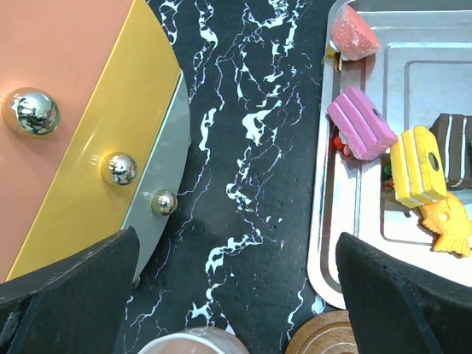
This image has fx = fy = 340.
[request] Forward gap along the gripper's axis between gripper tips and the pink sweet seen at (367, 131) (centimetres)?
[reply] 15.8 cm more.
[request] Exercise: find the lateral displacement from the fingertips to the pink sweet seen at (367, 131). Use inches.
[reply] Roughly 4.6 in to the right.
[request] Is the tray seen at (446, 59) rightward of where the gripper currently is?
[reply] yes
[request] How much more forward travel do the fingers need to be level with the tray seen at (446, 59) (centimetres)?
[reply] 25.6 cm forward.
